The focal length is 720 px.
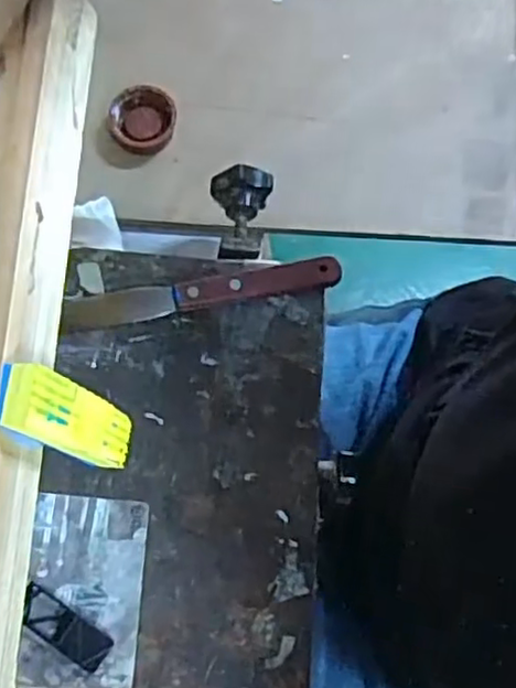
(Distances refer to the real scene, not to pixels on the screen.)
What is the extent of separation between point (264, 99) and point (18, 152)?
1.109 feet

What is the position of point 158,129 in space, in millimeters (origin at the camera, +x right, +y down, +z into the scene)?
(-72, -148, 517)

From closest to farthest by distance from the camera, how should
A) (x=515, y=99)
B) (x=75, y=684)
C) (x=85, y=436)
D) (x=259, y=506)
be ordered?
(x=85, y=436) → (x=75, y=684) → (x=259, y=506) → (x=515, y=99)

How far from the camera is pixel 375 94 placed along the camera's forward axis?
21.61 inches

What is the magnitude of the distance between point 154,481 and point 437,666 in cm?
21.9

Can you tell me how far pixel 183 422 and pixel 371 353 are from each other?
0.629ft

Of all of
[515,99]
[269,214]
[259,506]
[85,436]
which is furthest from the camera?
[515,99]

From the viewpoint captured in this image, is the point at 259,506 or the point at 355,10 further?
the point at 355,10

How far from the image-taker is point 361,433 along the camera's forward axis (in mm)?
500

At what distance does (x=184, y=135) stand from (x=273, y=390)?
215 mm

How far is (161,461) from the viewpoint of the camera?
0.382 metres

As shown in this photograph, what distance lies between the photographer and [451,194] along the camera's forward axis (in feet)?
1.732

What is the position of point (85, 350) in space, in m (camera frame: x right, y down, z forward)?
(-0.097, 0.004, 0.394)

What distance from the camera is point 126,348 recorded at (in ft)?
1.308

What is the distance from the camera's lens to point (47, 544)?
1.178ft

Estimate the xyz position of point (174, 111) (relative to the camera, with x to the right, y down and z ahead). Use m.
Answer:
(-0.060, -0.160, 0.518)

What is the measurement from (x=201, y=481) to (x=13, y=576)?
18.8 cm

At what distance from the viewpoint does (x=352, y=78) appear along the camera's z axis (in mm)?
551

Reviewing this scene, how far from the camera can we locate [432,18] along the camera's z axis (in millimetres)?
571

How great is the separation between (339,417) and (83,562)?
0.722 ft

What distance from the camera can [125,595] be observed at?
35.7 centimetres

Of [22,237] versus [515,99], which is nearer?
[22,237]

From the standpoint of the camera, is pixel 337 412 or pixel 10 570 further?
pixel 337 412
